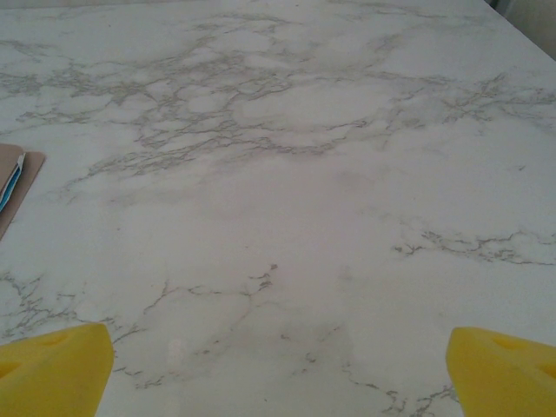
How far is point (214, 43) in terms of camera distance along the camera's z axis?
318mm

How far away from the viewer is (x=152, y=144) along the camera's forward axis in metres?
0.231

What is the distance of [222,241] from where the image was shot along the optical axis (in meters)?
0.183

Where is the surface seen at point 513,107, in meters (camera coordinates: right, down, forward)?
(0.178, -0.078, 0.255)

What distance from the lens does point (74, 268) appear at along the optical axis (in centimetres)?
17.3

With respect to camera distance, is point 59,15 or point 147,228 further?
point 59,15

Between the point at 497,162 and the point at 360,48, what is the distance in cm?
16.3

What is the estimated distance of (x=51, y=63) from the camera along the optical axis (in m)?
0.296

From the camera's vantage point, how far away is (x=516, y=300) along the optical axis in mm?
162

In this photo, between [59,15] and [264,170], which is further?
[59,15]

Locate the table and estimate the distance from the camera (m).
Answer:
[294,191], 0.204 m

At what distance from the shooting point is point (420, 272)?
0.561ft

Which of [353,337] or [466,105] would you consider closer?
[353,337]

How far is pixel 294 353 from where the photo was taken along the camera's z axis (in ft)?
0.485

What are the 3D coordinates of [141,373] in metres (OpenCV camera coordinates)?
(-0.058, 0.069, 0.143)

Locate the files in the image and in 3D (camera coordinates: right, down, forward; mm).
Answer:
[9, 184], at (-161, -16, 202)

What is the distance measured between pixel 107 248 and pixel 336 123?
16.8 cm

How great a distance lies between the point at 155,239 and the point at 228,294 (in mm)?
53

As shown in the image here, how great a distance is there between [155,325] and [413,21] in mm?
366
